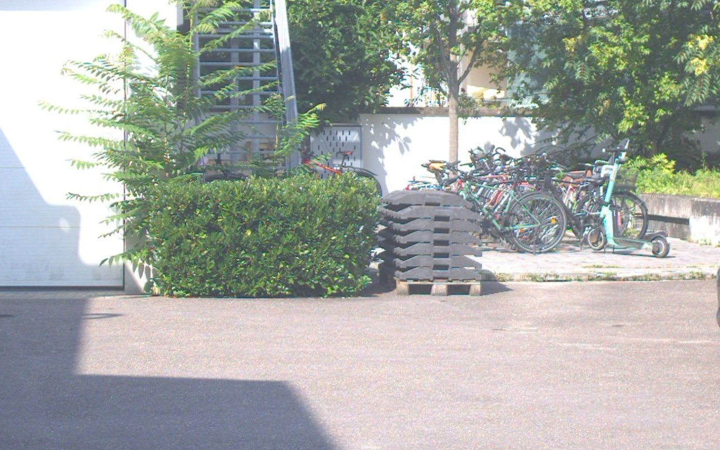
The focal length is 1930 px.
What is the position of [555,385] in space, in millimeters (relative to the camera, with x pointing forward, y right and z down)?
(11750, 1188, 967)

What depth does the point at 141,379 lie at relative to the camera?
11.7m

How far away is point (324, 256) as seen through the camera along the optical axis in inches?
695

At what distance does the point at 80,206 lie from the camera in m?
20.1

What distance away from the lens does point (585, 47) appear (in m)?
27.4

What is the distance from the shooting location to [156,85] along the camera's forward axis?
19128mm

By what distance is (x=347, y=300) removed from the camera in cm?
1750

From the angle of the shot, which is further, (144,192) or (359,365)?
(144,192)

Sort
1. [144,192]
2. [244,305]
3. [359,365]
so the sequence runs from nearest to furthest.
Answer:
1. [359,365]
2. [244,305]
3. [144,192]

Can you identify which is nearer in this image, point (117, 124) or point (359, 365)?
point (359, 365)

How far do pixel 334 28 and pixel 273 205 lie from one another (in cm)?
1307

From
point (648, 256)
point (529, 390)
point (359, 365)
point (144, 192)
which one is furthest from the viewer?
point (648, 256)

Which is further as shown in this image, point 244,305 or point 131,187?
point 131,187

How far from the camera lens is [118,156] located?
19.9 m

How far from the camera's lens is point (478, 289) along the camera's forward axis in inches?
729

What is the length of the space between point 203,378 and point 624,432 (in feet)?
9.44

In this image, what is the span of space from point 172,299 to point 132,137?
314 cm

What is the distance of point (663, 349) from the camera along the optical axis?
14.1 m

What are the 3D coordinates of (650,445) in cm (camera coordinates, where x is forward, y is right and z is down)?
(949, 142, 107)

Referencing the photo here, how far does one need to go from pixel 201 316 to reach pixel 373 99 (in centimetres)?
1511

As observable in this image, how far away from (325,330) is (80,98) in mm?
6099

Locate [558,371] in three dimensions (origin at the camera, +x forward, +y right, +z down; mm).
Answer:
(12532, 1285, 942)

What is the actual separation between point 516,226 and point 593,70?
17.7 ft
